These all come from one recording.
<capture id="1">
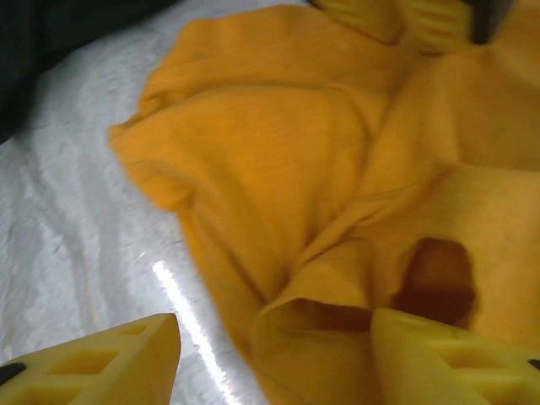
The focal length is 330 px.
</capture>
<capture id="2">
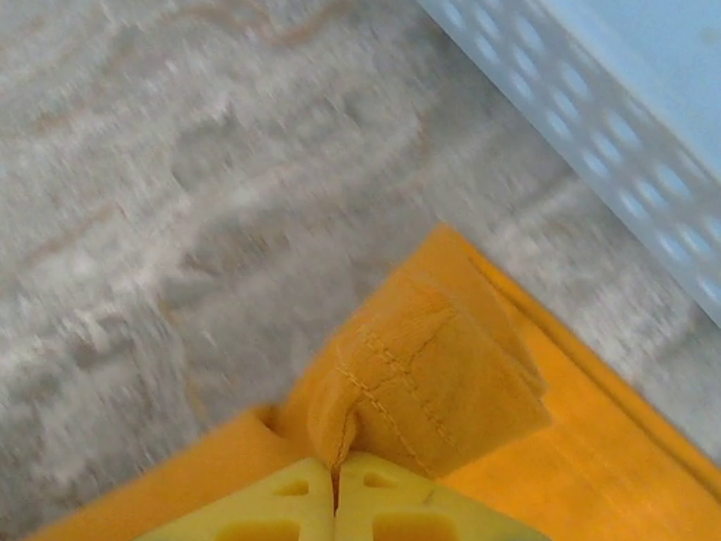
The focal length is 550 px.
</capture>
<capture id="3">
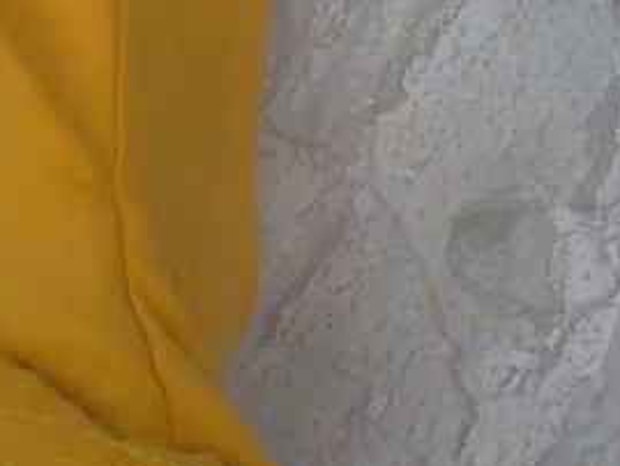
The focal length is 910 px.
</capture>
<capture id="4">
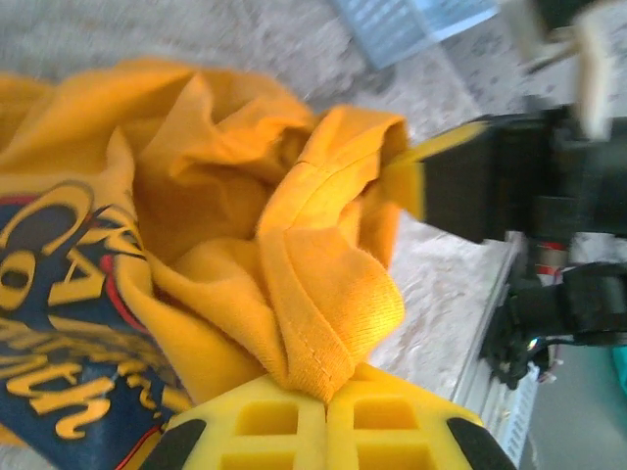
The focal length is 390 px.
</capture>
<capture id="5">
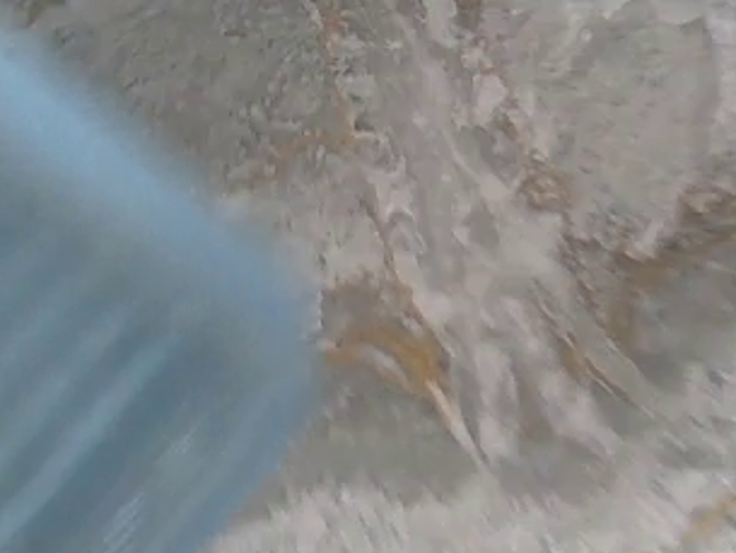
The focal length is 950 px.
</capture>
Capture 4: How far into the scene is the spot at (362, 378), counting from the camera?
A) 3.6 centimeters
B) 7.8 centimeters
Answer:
B) 7.8 centimeters
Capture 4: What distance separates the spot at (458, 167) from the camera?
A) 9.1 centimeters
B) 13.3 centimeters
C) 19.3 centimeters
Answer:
C) 19.3 centimeters
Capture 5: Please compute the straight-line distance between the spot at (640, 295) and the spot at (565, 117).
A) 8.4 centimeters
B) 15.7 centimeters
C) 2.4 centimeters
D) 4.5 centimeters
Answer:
D) 4.5 centimeters
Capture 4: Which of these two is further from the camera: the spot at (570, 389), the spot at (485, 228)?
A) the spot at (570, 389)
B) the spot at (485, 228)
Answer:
A) the spot at (570, 389)
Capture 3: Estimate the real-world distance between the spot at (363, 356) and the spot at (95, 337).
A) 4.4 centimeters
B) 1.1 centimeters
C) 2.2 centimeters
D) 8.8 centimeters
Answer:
D) 8.8 centimeters
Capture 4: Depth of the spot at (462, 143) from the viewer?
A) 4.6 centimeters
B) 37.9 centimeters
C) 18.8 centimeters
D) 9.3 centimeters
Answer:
C) 18.8 centimeters
